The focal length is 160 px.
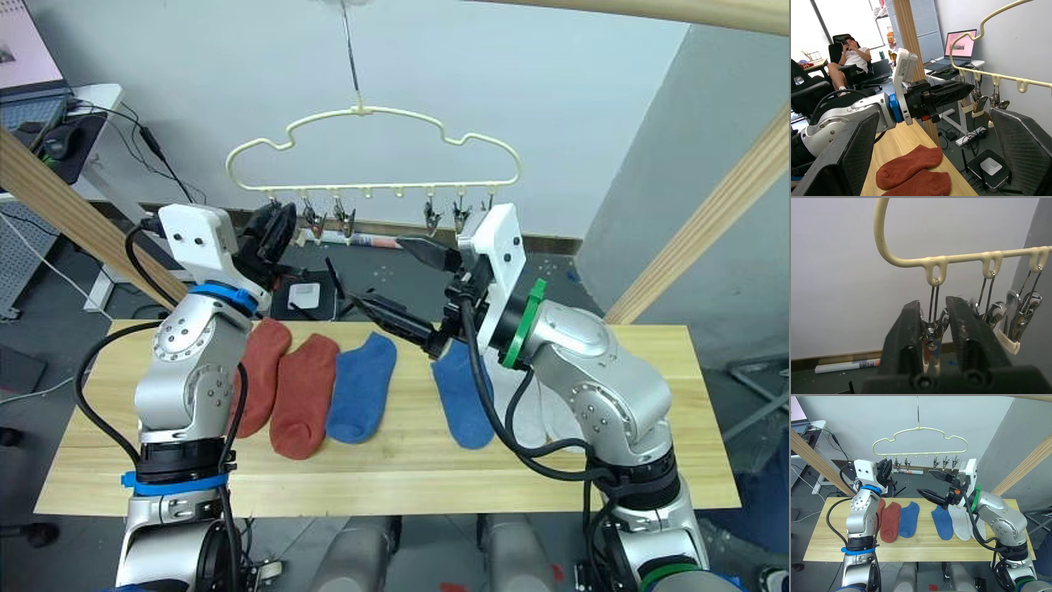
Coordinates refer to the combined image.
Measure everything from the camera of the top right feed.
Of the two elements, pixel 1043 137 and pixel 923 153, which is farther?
pixel 923 153

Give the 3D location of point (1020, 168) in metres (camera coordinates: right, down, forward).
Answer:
(0.047, 0.034, 0.075)

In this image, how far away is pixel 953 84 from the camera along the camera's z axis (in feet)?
0.854

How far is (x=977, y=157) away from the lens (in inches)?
39.86

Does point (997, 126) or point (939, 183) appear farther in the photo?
point (939, 183)

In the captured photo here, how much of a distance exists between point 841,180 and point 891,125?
193 millimetres

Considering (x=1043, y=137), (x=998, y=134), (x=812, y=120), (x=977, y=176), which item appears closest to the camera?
(x=1043, y=137)

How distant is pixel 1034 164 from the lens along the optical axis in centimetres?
6.5

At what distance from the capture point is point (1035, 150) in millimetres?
65

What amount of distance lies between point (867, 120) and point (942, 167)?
359 mm

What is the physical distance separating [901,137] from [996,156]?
0.726 meters

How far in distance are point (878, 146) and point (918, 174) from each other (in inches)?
8.30

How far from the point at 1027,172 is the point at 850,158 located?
7.7 centimetres

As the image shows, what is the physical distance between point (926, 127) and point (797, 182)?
43.5 centimetres

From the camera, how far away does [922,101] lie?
254mm

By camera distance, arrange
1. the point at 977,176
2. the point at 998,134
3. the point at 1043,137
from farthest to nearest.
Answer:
the point at 977,176 > the point at 998,134 > the point at 1043,137

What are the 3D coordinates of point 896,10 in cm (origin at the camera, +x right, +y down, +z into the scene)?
(-7.4, -25.9, 47.0)

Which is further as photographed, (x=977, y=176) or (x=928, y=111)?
(x=977, y=176)

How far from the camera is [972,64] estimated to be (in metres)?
1.120

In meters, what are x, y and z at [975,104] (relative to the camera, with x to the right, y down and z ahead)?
(0.086, 0.011, 0.253)

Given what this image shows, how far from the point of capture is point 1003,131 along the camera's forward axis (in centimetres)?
9.0

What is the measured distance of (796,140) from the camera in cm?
23.3

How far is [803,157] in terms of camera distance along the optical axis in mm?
233
